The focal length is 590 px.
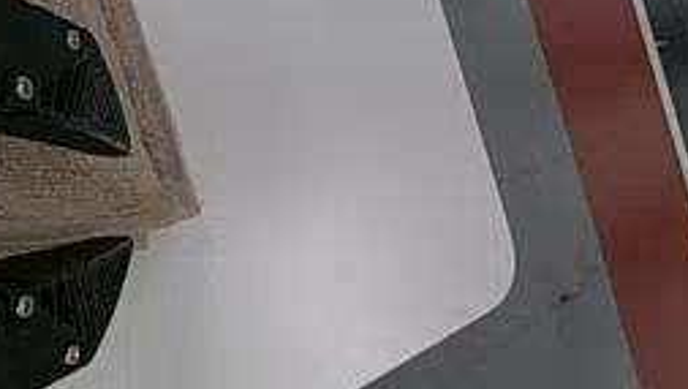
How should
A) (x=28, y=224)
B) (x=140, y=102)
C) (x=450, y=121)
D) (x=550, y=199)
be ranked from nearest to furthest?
(x=28, y=224) → (x=140, y=102) → (x=450, y=121) → (x=550, y=199)

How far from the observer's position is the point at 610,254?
2085mm

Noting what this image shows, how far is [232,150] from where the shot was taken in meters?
0.29

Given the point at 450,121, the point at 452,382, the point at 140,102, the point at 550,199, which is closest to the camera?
the point at 140,102

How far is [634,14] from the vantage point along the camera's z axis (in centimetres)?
258.6

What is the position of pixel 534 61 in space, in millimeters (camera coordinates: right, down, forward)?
(644, -452, 2010)

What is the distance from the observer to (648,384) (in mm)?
2097

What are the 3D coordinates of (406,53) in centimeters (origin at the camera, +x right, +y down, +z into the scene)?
(4.1, -9.3, 38.7)

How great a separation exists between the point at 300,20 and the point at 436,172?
0.424 ft

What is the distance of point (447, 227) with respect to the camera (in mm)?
381

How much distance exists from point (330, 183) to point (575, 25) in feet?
7.19

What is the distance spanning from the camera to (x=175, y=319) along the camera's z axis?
0.860ft

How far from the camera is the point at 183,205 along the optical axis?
0.861ft

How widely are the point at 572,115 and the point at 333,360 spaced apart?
199.7cm

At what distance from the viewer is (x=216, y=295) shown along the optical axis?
276 mm

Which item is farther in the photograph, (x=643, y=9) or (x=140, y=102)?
(x=643, y=9)

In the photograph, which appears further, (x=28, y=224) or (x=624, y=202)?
(x=624, y=202)

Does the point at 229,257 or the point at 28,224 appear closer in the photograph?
the point at 28,224

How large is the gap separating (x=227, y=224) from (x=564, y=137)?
194.1 cm

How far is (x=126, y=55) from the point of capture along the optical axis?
0.26m

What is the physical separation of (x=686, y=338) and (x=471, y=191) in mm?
2387

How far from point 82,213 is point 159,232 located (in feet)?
0.12

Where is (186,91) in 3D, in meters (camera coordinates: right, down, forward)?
(-0.077, -0.050, 0.285)
